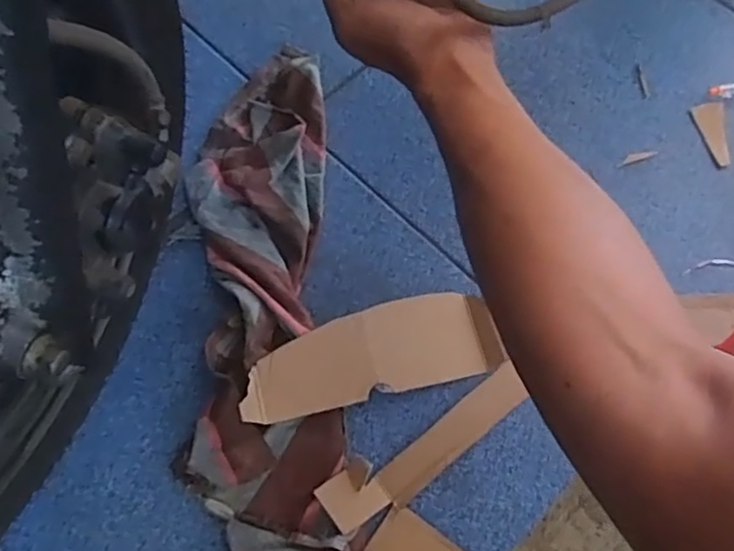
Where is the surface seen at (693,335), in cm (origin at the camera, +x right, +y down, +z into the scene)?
(12.2, 2.2, 22.4)

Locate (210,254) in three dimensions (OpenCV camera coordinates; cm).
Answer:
(-13.3, -1.7, 56.7)

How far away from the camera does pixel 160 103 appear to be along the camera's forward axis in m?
0.342

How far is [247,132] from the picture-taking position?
0.615m

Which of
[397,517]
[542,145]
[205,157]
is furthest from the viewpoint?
[205,157]

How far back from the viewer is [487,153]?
0.307 m

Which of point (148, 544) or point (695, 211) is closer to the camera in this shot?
point (148, 544)

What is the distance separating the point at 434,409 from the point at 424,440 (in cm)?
2.6

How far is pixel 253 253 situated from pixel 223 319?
0.063 metres

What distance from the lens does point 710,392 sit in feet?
0.655

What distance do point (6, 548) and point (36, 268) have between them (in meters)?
0.334

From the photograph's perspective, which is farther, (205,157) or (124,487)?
(205,157)

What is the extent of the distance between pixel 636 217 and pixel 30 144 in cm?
47.8

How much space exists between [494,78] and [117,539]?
427 millimetres

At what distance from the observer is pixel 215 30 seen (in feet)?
2.231

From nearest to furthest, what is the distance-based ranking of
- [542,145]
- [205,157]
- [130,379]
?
[542,145], [130,379], [205,157]

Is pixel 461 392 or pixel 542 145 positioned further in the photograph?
pixel 461 392

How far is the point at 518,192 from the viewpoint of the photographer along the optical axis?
283mm

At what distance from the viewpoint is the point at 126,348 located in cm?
54.5

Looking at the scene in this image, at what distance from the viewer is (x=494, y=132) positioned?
12.55 inches

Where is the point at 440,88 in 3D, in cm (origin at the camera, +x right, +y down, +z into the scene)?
(4.2, -10.4, 35.5)

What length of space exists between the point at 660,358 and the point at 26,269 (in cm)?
25.4

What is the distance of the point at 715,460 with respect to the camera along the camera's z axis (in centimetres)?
17.4
